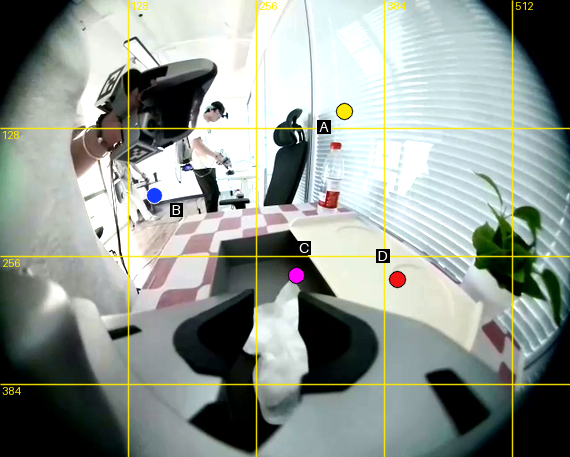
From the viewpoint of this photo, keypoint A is 0.419 m away.
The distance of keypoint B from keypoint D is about 4.910 m.
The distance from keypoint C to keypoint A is 0.641 m.
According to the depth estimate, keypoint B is 3.082 m from the camera.
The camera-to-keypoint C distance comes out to 0.209 m.
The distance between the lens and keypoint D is 0.113 m.
